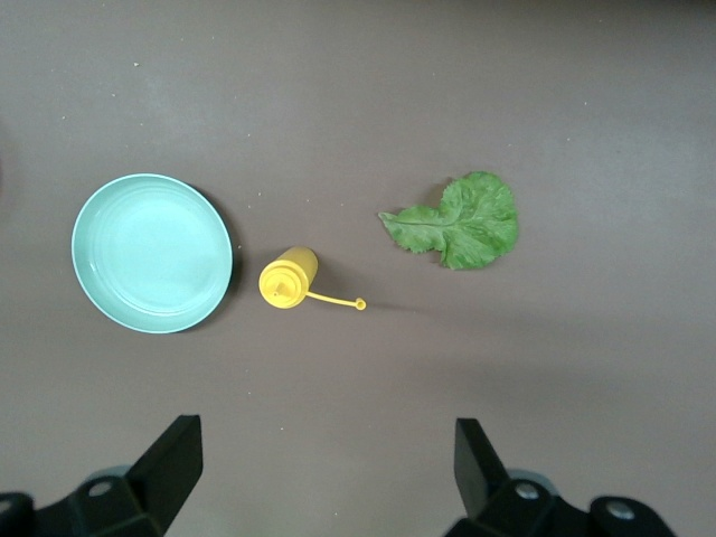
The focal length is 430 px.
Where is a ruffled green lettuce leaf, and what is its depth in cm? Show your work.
Location: (461, 222)
Opposite edges: (409, 250), (514, 203)
Apparent size = √((514 − 409)² + (250 − 203)²) = 115 px
Actual size ≈ 14.1 cm
Distance from the camera = focal length × actual size / apparent size = 430 × 14.1 / 115 = 52.7 cm
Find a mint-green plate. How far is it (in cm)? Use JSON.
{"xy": [152, 253], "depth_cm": 54.7}
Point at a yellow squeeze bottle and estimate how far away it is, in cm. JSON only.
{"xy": [288, 276], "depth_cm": 40.6}
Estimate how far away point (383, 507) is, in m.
0.613
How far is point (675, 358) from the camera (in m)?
0.569
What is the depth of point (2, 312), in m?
0.569
